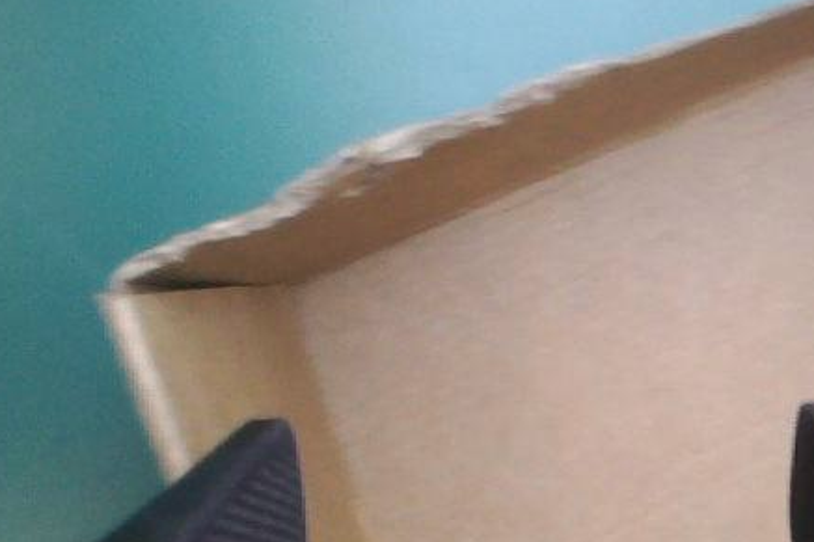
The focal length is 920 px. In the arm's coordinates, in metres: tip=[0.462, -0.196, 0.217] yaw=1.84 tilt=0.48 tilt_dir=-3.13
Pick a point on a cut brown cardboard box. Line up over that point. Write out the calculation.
Cut brown cardboard box: at (541, 323)
Spot straight below the gripper: (478, 399)
Error right in the picture: about 0.018 m
Error up in the picture: about 0.021 m
Picture right, in the arm's axes = (cos(yaw), sin(yaw)) = (cos(1.84), sin(1.84)) = (-0.266, 0.964)
Picture up, in the arm's axes = (-sin(yaw), cos(yaw)) = (-0.964, -0.266)
Move = error right * picture right + error up * picture up = 0.018 * (-0.266, 0.964) + 0.021 * (-0.964, -0.266) = (-0.025, 0.012) m
Target = tip + move = (0.462, -0.196) + (-0.025, 0.012) = (0.437, -0.184) m
Distance to move = sqrt((-0.025)^2 + 0.012^2) = 0.028 m
Lined up already (within 0.02 m)? 0.028 >= 0.02, so no
